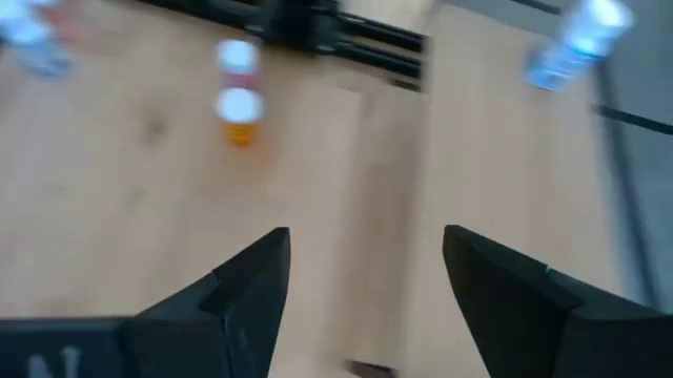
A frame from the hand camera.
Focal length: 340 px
**How far in front of the tool tip does the white cap seen at (237, 51) sit along the approach axis, ignoring sideways offset? No need to be exact.**
33 cm more.

**what correction lines the end effector up with the white bottle seen at (599, 20)? horizontal and vertical
No need to be exact.**
23 cm right and 9 cm up, roughly.

**which direction should the robot hand go, and how much, to face the white cap seen at (237, 51) straight on
No need to be exact.**
Go 13 cm left and 6 cm up.

**Quick check: fingertips to the white bottle seen at (599, 20), along the approach axis, how far? No need to be exact.**
25 cm along the approach axis.

